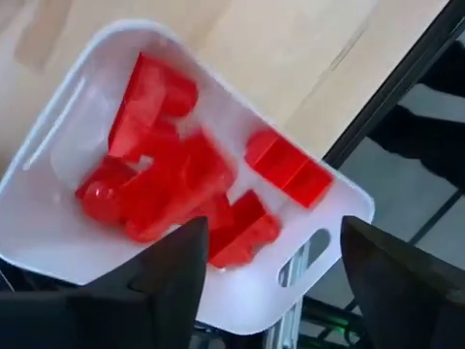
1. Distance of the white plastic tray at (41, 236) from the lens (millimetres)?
165 millimetres
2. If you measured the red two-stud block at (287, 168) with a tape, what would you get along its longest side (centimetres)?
6.8 centimetres
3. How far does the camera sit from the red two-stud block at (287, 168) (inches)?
8.6 inches
